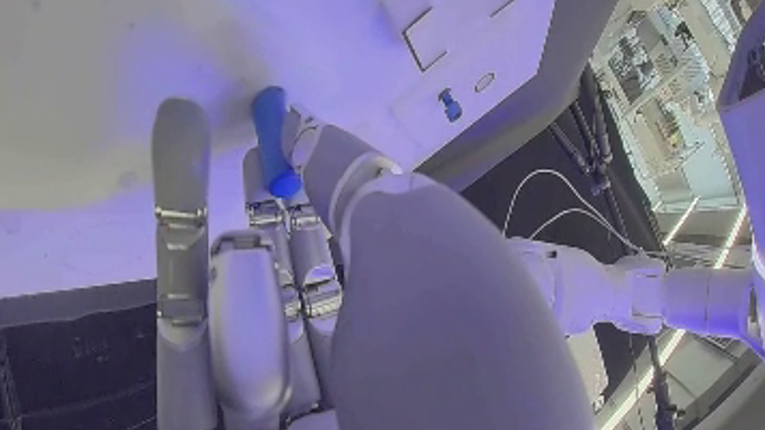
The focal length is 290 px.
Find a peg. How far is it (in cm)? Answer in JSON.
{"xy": [271, 115], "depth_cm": 12.2}
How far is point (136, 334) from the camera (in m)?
0.548
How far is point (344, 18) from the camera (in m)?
0.122
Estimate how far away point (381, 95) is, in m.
0.189
